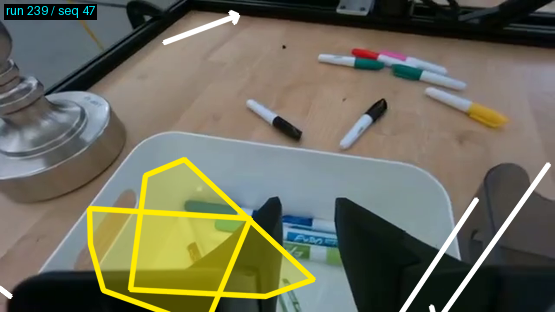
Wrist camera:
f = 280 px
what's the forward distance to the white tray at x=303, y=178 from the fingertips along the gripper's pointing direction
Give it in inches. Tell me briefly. Roughly 3.2 inches.
